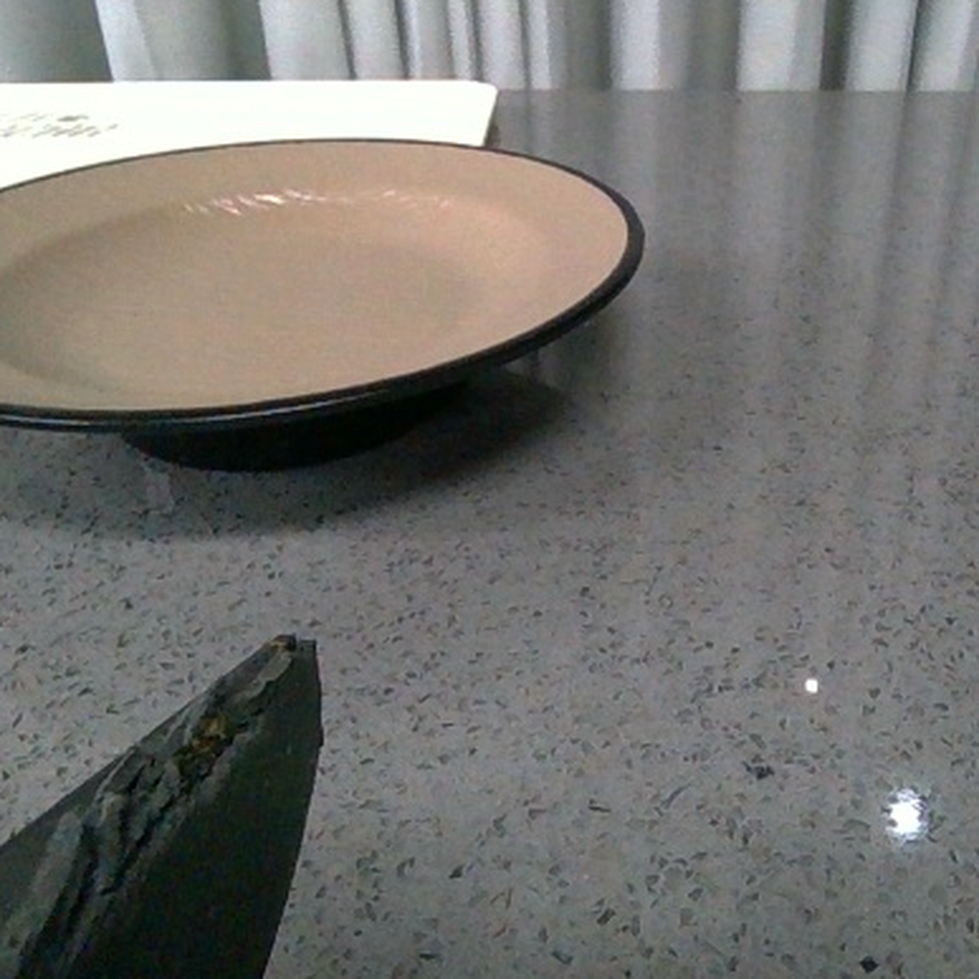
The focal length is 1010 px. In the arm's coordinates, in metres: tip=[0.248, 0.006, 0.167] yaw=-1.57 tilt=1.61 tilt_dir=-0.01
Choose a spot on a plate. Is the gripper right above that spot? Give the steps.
Plate: pixel (241, 279)
Spot straight below the gripper: below the image
Error right in the image ~ -0.141 m
Error up in the image ~ 0.258 m
Image right, in the arm's axes = (cos(yaw), sin(yaw)) = (cos(-1.57), sin(-1.57)) = (0.001, -1.000)
Image up, in the arm's axes = (-sin(yaw), cos(yaw)) = (1.000, 0.001)
Move = error right * image right + error up * image up = -0.141 * (0.001, -1.000) + 0.258 * (1.000, 0.001) = (0.258, 0.141) m
Target = tip + move = (0.248, 0.006) + (0.258, 0.141) = (0.506, 0.147) m
Distance to move = sqrt(0.258**2 + 0.141**2) = 0.294 m
Lined up (within 0.02 m)? 0.294 >= 0.02, so no
